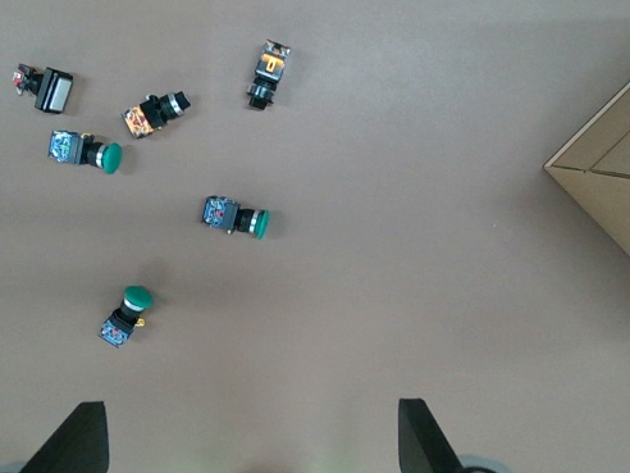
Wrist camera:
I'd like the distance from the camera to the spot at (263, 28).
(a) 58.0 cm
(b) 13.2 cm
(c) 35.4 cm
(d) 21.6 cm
a
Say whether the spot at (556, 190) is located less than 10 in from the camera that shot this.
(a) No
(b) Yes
a
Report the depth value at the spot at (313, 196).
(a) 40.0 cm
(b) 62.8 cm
b
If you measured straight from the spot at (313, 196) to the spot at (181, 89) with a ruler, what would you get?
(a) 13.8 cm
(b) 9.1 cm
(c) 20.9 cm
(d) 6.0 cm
c
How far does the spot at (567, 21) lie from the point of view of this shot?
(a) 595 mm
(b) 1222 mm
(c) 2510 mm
a
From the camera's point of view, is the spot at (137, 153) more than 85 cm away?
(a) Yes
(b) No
b
